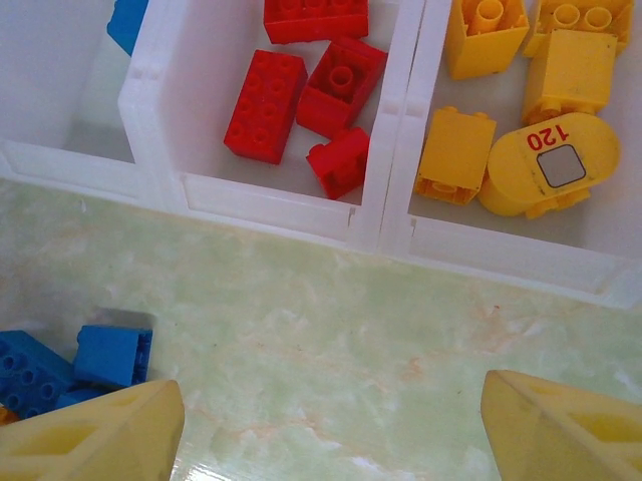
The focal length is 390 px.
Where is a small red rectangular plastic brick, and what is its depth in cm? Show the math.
Position in the image: (262, 120)
Edges: (249, 157), (284, 54)
Span in pixels = √((284 - 249)² + (157 - 54)²) = 109 px
Actual span ≈ 6.6 cm
Depth = focal length · actual span / span in pixels = 390 · 6.6 / 109 = 23.6 cm
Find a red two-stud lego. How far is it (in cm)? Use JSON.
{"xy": [337, 162], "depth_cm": 19.7}
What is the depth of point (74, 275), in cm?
25.9
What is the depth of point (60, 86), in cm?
26.3
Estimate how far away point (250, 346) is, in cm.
23.4
